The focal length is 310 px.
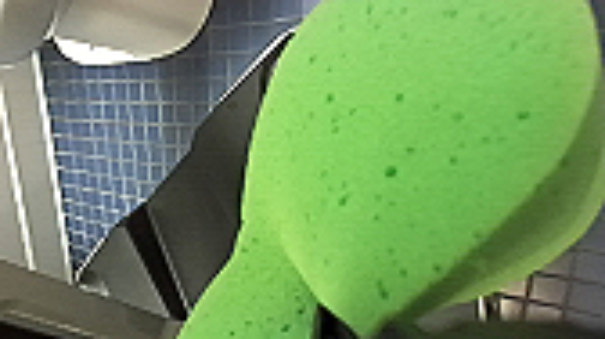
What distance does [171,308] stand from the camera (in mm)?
464

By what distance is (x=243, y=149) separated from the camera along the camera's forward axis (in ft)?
1.174

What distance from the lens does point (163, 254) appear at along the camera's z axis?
1.631 ft

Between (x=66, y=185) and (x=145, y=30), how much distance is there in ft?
2.190

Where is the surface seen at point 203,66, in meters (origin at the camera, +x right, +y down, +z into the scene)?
(-0.193, -0.225, 0.670)

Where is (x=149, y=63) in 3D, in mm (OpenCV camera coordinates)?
(-338, -255, 734)

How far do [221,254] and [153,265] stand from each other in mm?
139

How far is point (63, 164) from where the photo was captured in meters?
0.976

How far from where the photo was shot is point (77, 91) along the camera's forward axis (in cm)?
87.3

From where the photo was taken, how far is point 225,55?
0.641m

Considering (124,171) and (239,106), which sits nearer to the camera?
(239,106)

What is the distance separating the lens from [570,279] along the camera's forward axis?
1.612 ft

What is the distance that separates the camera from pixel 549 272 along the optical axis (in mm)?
501

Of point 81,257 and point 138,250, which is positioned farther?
point 81,257

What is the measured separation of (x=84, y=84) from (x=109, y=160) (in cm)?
21.5

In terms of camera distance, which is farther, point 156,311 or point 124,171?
point 124,171

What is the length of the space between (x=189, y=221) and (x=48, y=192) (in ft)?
2.733
